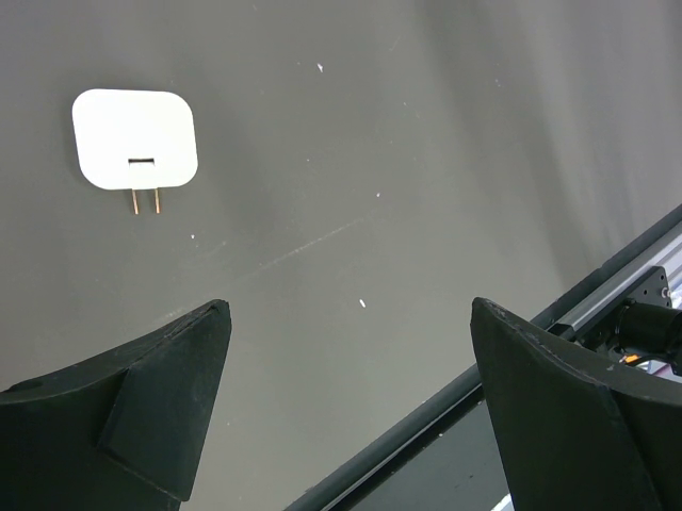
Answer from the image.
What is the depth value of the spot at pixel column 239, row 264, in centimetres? Approximately 29.6 cm.
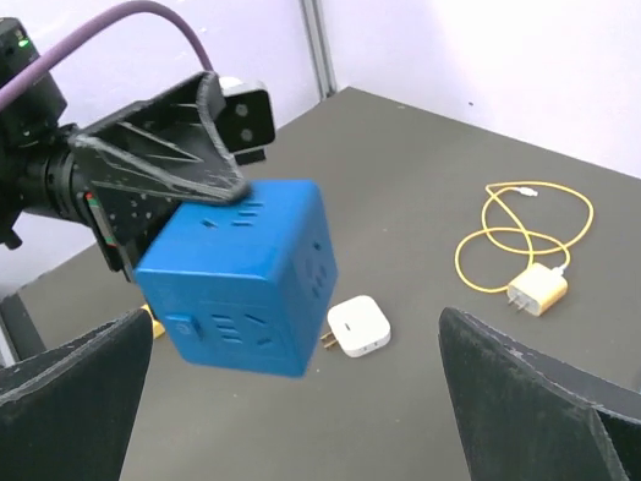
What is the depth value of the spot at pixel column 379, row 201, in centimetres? Approximately 69.5 cm.
